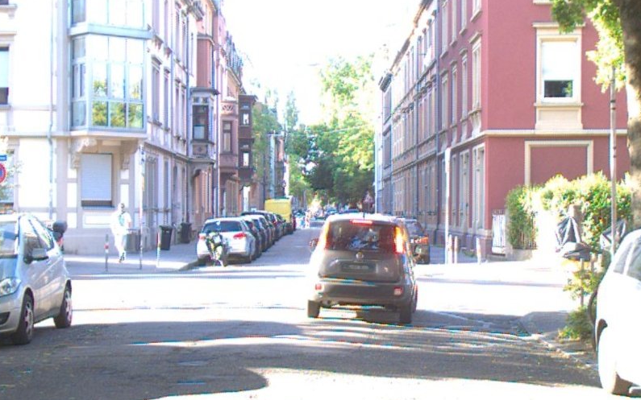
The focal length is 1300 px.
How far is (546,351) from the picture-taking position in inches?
639

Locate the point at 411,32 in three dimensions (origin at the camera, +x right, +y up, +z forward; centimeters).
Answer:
(523, 913, 7420)

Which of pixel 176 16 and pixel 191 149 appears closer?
pixel 176 16

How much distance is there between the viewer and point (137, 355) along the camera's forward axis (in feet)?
47.3

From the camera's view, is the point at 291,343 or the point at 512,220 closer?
the point at 291,343

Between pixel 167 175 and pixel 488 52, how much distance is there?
62.2 feet

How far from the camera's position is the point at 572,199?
37954 mm

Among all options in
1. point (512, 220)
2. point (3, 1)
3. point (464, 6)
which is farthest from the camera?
point (464, 6)

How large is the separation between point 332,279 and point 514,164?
24.1 m

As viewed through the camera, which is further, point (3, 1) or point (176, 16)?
point (176, 16)

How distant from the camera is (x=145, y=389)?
11558mm

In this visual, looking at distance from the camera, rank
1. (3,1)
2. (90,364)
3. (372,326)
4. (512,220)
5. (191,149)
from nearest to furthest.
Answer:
(90,364)
(372,326)
(512,220)
(3,1)
(191,149)

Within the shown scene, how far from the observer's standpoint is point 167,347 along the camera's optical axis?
1518 centimetres

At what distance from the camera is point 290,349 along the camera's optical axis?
14.9 metres

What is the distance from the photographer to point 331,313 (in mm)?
20464

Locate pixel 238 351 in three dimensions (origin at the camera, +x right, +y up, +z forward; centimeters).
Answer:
(-92, -162, 1470)

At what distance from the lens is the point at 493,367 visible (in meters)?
13.9

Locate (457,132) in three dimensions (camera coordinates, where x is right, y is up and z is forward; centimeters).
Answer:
(551, 260, 5198)

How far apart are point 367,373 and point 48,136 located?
3348 centimetres

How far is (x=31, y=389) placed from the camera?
38.8 feet

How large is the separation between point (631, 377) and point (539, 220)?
27812 millimetres

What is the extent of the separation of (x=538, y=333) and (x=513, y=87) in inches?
973

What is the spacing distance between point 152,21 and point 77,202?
916 centimetres
